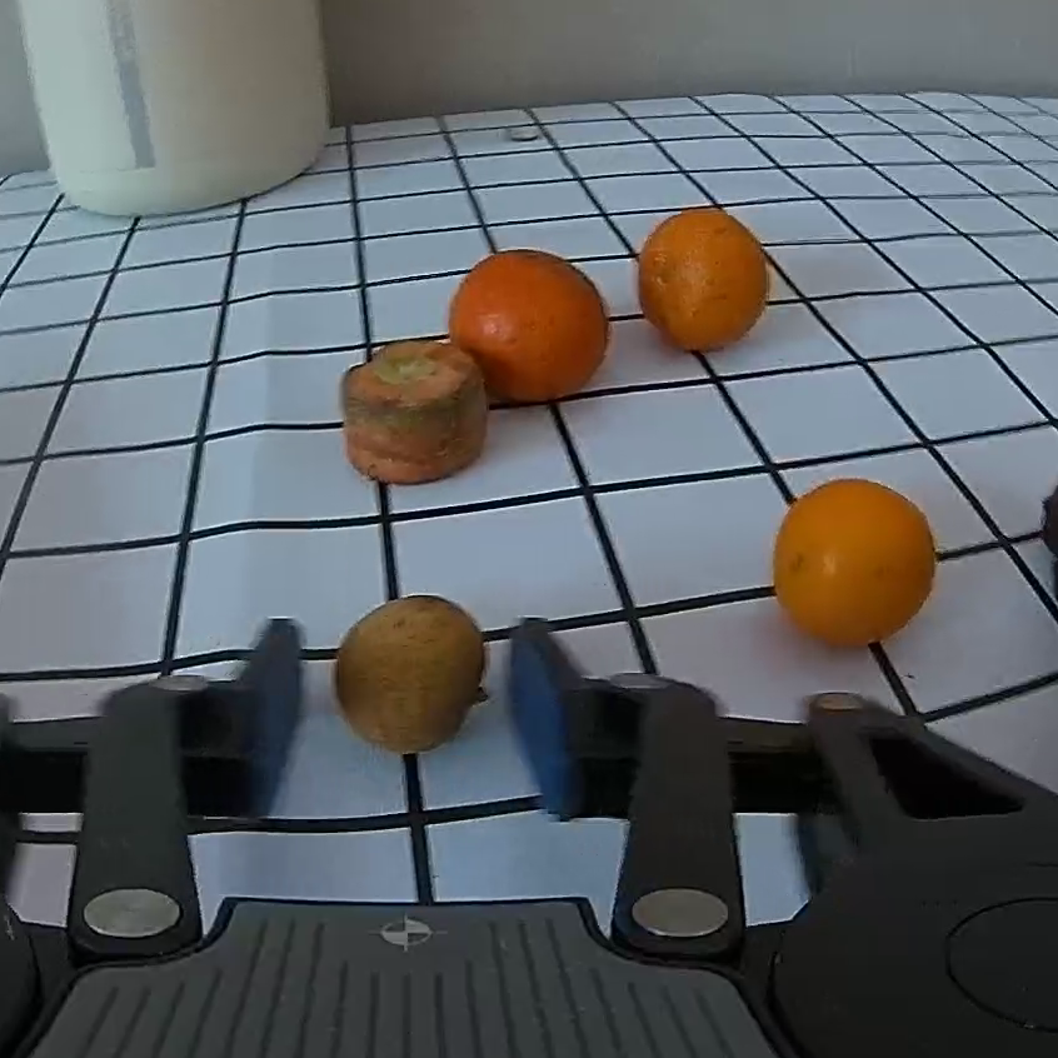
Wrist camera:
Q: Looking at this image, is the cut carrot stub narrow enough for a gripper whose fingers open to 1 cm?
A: no
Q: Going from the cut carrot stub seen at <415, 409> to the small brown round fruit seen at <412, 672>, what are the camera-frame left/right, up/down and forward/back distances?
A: left 0.1 cm; down 4.3 cm; back 6.6 cm
